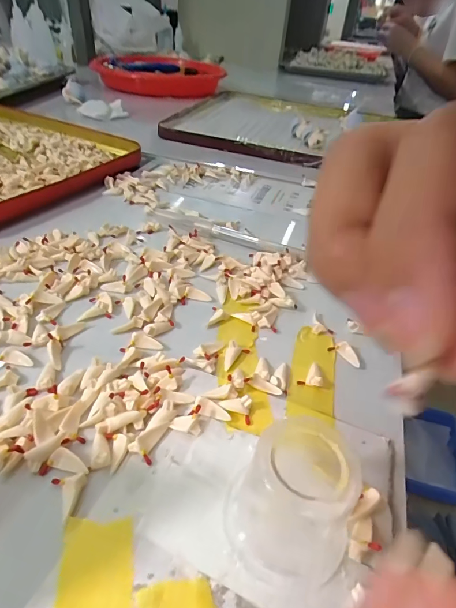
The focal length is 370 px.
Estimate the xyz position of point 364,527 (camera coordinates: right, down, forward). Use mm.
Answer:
(42, 69, 116)

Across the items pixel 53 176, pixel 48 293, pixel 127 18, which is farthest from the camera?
pixel 127 18

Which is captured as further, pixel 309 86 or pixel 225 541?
pixel 309 86

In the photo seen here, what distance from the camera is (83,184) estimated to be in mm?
296

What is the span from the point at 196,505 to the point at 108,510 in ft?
0.09

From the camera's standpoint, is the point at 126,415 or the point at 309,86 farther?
the point at 309,86

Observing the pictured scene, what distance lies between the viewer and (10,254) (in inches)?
8.44

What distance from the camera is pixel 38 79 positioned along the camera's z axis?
1.712ft

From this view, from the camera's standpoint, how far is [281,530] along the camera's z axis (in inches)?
4.46

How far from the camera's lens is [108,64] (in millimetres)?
589

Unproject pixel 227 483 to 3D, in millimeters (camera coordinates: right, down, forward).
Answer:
(0, 60, 125)

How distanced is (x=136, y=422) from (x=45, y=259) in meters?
0.13

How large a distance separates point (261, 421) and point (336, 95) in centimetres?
98.3

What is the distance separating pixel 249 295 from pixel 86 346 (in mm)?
90

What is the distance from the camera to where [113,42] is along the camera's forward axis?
705 mm

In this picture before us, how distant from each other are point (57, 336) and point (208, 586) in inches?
4.72

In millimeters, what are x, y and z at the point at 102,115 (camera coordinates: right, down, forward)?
(-155, -233, 463)

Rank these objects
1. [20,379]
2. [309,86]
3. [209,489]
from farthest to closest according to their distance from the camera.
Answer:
[309,86], [20,379], [209,489]

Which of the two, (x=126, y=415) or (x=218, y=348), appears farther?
(x=218, y=348)

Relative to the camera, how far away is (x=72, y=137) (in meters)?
0.38

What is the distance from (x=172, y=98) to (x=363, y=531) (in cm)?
61.3

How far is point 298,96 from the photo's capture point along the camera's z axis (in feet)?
3.24

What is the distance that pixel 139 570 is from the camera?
0.11 meters
